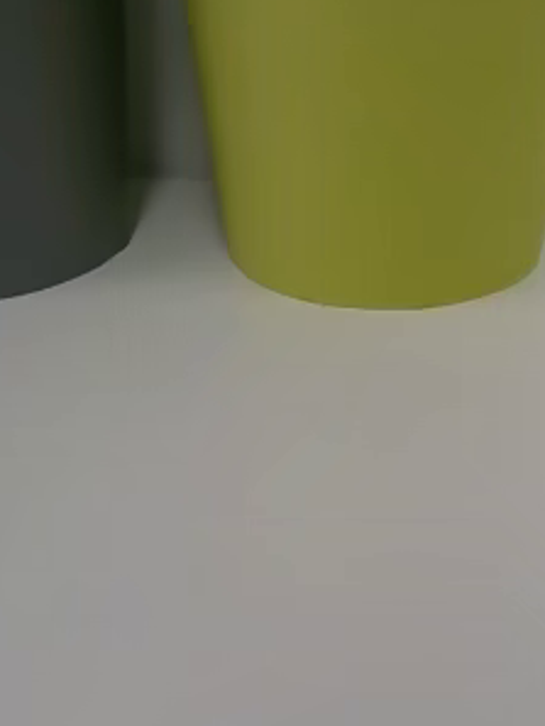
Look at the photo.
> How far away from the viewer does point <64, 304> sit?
17.6 inches
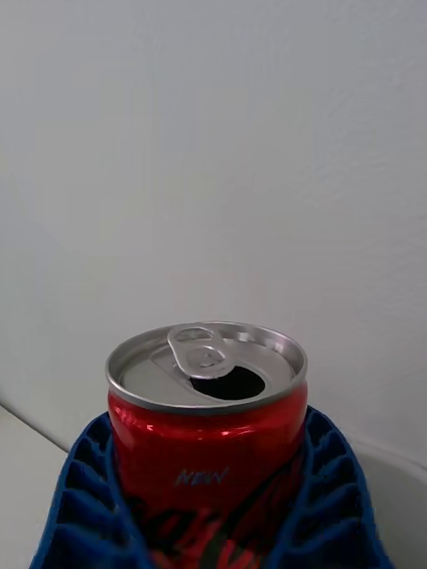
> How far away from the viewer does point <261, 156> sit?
7.5 inches
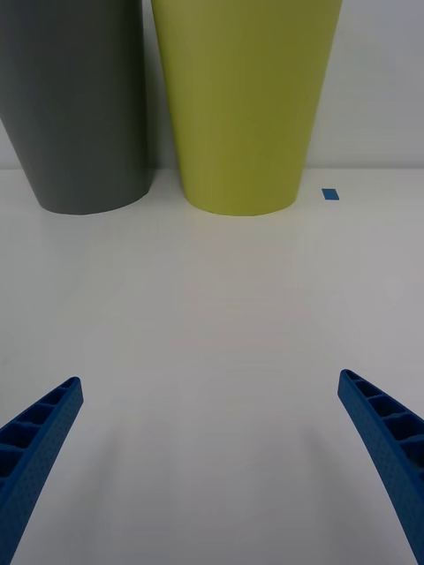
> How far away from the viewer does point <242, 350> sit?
10.0 inches
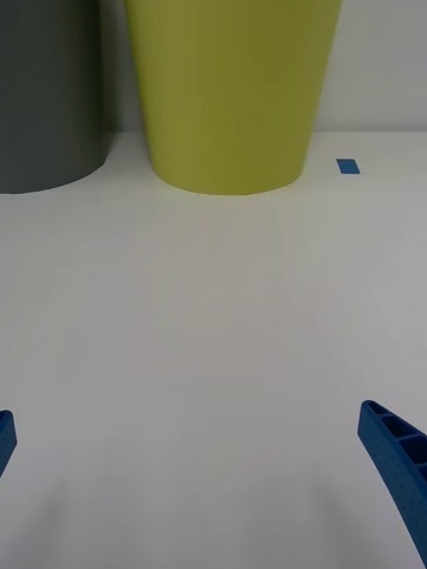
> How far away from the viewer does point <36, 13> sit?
13.4 inches
